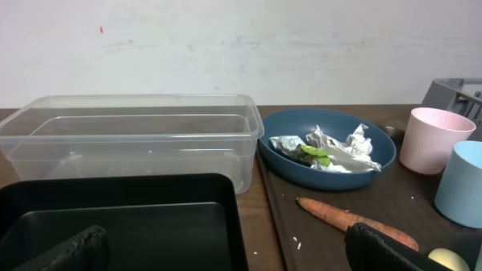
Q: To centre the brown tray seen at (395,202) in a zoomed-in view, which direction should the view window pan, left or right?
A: right
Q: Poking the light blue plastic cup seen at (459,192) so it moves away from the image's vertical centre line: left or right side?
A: left
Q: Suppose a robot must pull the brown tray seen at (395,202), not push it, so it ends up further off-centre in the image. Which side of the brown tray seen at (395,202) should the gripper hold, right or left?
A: right
